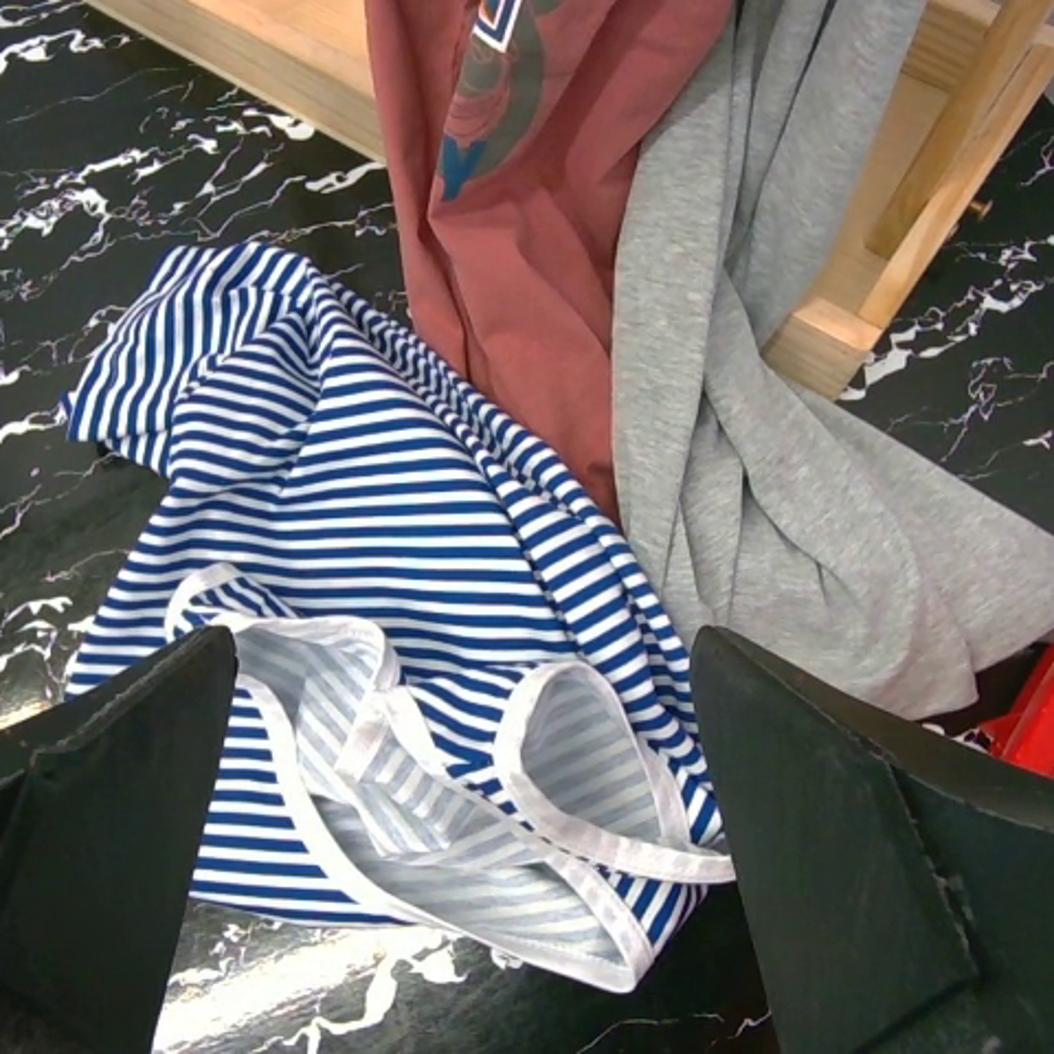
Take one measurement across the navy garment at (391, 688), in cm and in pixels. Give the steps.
Actual size ≈ 37.8 cm
Opposite edges: (68, 417), (676, 926)
Size in the image = √((676 − 68)² + (926 − 417)²) = 793 px
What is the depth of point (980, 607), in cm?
38.8
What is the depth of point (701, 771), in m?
0.34
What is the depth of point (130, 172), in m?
0.53
